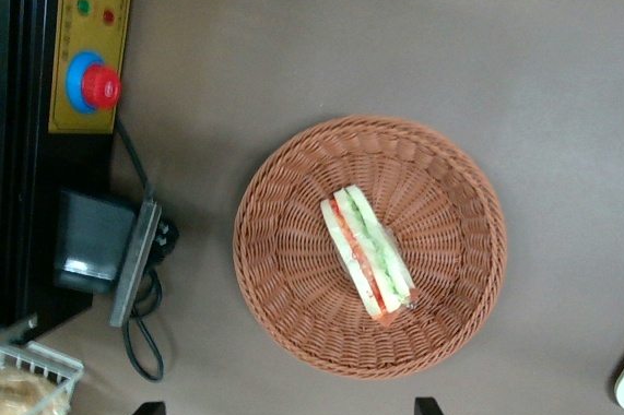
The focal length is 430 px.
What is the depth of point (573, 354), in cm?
52.5
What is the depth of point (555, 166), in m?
0.464
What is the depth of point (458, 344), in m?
0.476
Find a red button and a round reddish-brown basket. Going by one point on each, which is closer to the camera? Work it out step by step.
Red button: pixel (103, 89), depth ≈ 40.8 cm
Round reddish-brown basket: pixel (458, 210), depth ≈ 47.6 cm
Compare the depths: 40.8 < 47.6
Closer to the camera: red button
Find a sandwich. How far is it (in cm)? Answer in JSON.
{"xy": [367, 257], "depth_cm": 41.3}
